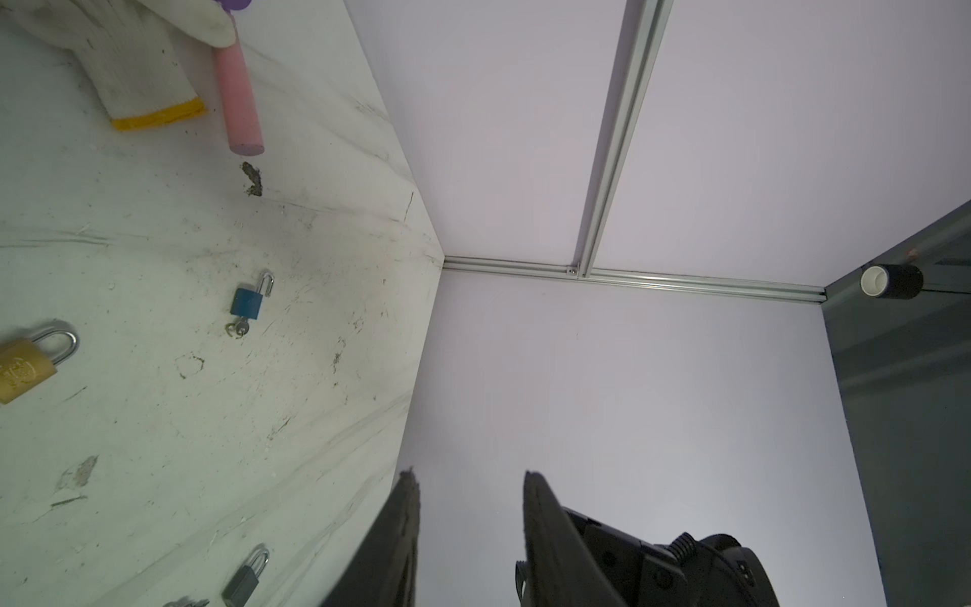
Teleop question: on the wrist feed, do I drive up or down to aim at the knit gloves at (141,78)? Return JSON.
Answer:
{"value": "up"}
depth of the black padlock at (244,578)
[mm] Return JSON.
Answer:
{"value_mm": 358}
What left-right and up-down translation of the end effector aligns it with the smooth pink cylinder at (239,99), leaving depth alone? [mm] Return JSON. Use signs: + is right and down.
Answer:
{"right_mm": -193, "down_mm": -99}
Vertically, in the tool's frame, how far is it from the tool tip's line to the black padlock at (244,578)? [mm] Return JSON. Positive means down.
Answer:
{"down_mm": 319}
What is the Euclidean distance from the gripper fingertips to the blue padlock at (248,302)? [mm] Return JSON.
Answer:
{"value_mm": 328}
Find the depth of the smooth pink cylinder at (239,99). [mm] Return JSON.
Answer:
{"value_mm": 283}
